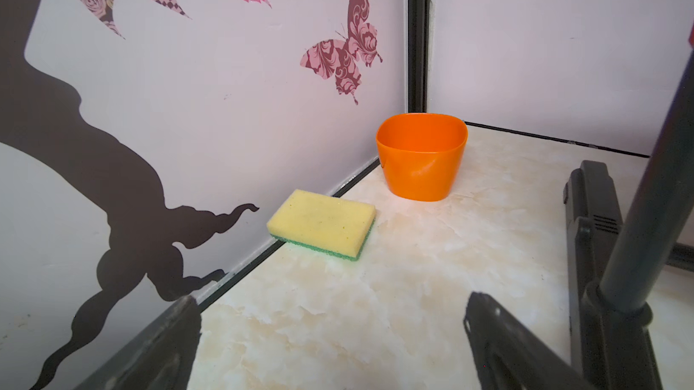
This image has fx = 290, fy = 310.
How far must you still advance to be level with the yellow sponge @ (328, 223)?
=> 7.5 in
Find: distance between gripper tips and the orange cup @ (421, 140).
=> 14.2 in
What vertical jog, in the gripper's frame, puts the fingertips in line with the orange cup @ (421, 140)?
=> down by 3.4 in
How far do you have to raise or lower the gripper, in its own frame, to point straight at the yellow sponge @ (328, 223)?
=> down by 4.9 in
